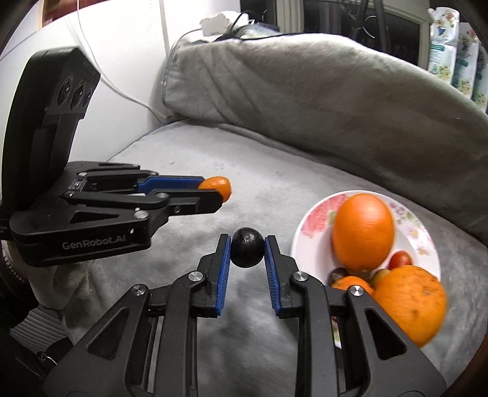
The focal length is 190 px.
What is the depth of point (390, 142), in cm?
19.2
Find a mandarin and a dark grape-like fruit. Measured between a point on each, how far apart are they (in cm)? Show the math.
Mandarin: at (217, 187), depth ≈ 14.7 cm
Dark grape-like fruit: at (338, 273), depth ≈ 14.2 cm
Gap across the image ≈ 12.9 cm
Depth gap = 14.7 − 14.2 = 0.5 cm
Distance = √(gap across the image² + depth gap²) = √(12.9² + 0.5²) = 12.9 cm
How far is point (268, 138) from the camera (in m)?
0.34
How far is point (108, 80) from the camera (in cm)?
27.5
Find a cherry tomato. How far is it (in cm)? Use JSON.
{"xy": [400, 260], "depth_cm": 13.0}
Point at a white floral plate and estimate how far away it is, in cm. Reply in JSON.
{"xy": [314, 220], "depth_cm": 18.0}
